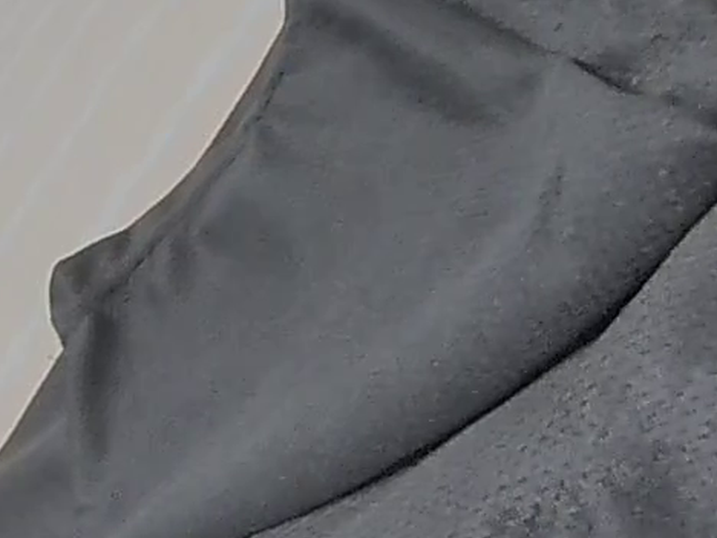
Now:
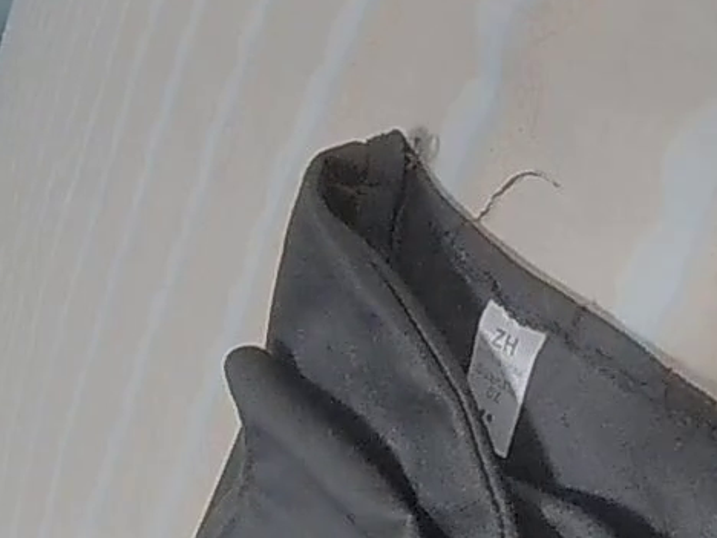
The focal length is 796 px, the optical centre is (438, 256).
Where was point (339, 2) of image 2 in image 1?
out of view
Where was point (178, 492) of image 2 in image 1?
[117, 211]
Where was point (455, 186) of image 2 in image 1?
out of view
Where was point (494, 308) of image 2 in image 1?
out of view
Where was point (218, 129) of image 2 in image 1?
out of view
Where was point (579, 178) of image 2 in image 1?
out of view
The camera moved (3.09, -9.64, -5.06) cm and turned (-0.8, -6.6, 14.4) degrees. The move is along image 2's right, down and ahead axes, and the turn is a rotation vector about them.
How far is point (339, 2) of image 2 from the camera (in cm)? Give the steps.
Match in image 1: out of view, so can't triangulate
Depth ≈ 27.1 cm
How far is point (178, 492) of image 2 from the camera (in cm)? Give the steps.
Match in image 1: (117, 211)
Lens distortion: too large to triangulate
Depth ≈ 32.6 cm
